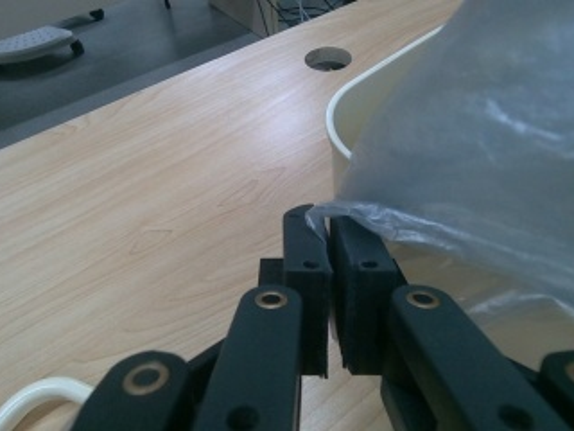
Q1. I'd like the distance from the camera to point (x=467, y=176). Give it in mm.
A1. Around 101 mm.

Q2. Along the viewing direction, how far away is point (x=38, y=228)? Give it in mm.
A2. Around 282 mm.

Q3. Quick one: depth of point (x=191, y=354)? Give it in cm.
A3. Around 21.7 cm.

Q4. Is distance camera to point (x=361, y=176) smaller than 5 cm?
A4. No.

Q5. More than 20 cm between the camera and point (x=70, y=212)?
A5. Yes.

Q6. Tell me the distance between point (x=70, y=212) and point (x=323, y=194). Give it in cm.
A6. Around 19.0 cm.

